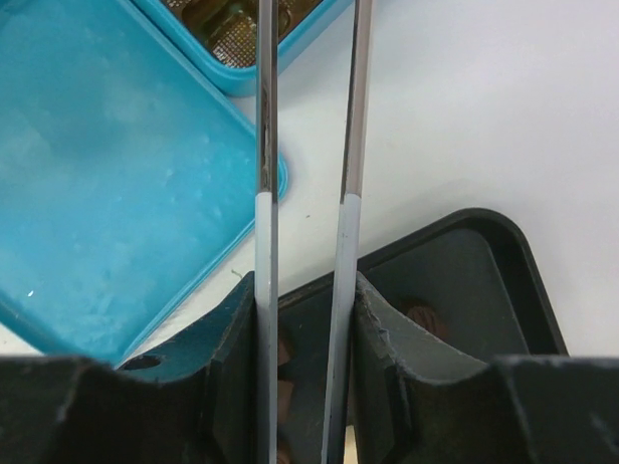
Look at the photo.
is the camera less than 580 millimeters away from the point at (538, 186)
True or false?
True.
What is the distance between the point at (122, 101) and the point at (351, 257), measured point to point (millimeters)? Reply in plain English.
My estimate is 204 millimeters.
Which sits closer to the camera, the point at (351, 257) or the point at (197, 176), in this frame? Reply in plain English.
The point at (351, 257) is closer to the camera.
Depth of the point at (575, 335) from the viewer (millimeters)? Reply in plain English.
It's roughly 316 millimeters from the lens.
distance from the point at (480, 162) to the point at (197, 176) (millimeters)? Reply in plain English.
Around 185 millimeters, point to point.
